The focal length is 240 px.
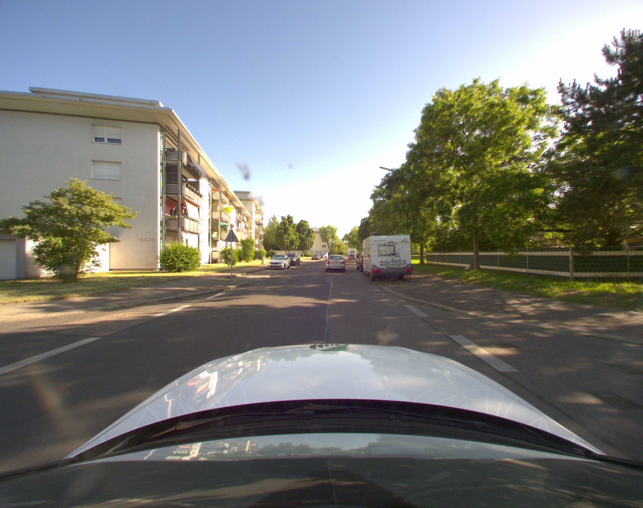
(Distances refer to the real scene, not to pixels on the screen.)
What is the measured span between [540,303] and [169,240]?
26215 mm

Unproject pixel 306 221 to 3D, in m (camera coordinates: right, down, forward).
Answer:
(-6.12, -9.58, 74.43)

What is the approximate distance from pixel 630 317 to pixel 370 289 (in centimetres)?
722

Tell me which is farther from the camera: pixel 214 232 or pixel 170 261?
pixel 214 232

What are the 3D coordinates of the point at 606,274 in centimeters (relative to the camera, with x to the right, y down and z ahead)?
(1331, 101, 1141)

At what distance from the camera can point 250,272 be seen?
63.7ft

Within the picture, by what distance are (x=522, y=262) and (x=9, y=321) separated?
70.2ft

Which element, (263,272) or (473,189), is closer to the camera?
(473,189)

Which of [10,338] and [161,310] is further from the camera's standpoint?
[161,310]

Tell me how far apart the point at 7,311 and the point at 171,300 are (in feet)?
12.3

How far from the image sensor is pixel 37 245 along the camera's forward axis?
11.9 metres

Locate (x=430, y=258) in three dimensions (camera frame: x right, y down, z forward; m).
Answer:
(12.42, 0.66, 28.72)

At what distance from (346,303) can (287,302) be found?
182 centimetres

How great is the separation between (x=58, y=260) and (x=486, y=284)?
59.8 ft

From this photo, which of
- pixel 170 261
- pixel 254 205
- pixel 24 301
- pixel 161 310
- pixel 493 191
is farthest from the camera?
pixel 254 205

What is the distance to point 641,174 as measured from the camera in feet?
21.7

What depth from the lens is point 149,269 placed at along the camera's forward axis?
19199mm

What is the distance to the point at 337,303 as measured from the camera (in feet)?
24.2

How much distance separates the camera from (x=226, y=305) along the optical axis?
286 inches

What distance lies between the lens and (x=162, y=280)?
12.2 metres

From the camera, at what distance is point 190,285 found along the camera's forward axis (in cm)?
1141

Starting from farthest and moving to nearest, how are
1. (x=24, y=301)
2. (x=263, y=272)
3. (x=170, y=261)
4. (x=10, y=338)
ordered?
(x=263, y=272) > (x=170, y=261) > (x=24, y=301) > (x=10, y=338)

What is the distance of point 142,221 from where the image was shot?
19017mm
